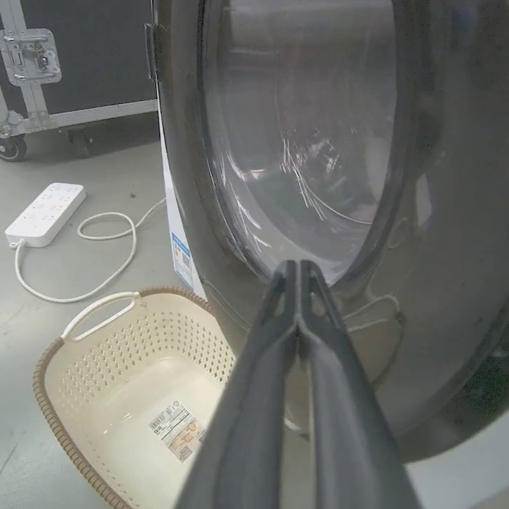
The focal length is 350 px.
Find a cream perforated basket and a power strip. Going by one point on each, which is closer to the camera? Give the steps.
Cream perforated basket: at (132, 375), depth ≈ 58.3 cm
Power strip: at (34, 228), depth ≈ 80.5 cm
Comparison: 58.3 < 80.5
Answer: cream perforated basket
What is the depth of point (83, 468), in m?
0.354
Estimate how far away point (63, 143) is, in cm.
121.0
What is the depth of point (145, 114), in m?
1.489
